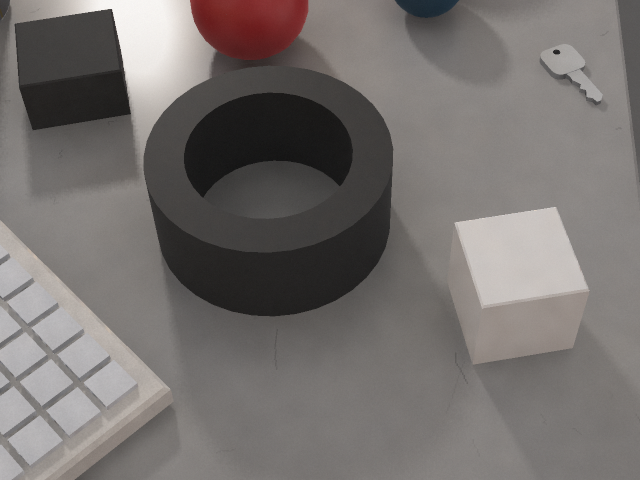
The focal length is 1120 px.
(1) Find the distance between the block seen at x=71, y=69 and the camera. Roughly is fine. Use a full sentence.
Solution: The range from the camera to the block seen at x=71, y=69 is 56 cm.
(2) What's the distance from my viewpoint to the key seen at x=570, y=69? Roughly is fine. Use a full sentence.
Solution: The depth at the key seen at x=570, y=69 is 60 cm.
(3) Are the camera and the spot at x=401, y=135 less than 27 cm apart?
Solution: Nope
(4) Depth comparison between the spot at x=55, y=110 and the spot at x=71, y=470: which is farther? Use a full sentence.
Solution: From the camera's viewpoint, the farther of the spot at x=55, y=110 and the spot at x=71, y=470 is the spot at x=55, y=110.
